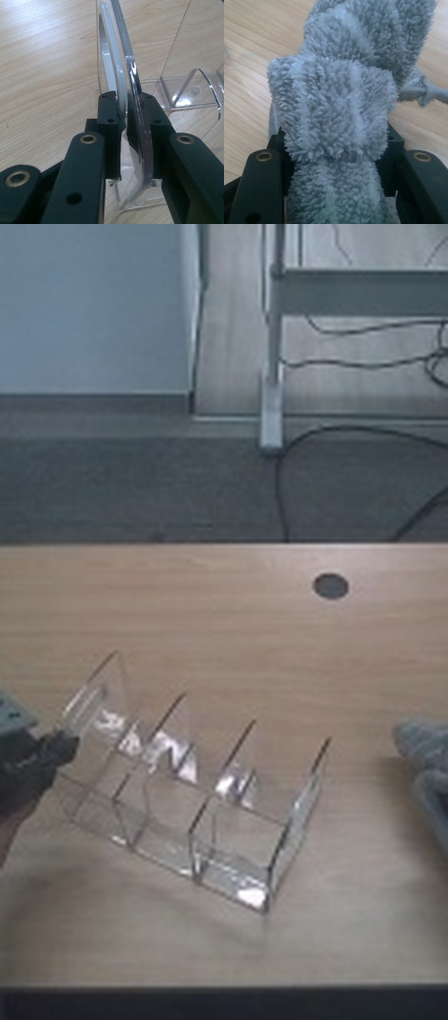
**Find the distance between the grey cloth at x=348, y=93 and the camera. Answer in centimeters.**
Roughly 7.3 centimeters.

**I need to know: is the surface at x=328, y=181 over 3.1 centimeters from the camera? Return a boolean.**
true

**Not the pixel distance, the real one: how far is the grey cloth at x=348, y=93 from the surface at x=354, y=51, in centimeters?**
That's roughly 1.6 centimeters.

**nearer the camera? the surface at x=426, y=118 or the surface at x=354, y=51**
It's the surface at x=354, y=51.

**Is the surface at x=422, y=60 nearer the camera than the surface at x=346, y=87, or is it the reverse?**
Looks like the surface at x=346, y=87.

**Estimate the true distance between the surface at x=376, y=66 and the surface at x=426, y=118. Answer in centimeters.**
Looks like 11.5 centimeters.

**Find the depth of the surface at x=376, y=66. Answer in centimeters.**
Roughly 8.0 centimeters from the viewpoint.

